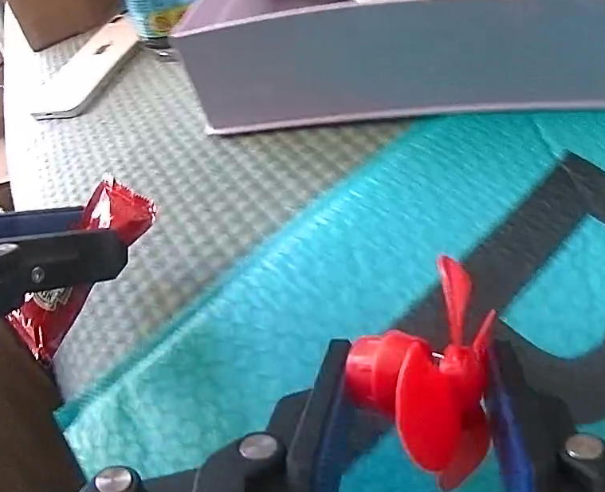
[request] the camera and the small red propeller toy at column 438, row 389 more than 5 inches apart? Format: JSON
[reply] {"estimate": false}
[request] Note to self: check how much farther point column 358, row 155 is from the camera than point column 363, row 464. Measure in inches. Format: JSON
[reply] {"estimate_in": 3.1}
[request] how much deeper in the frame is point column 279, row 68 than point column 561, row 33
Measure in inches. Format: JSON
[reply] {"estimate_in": 1.7}
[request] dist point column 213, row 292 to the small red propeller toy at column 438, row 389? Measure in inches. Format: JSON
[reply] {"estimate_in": 4.4}
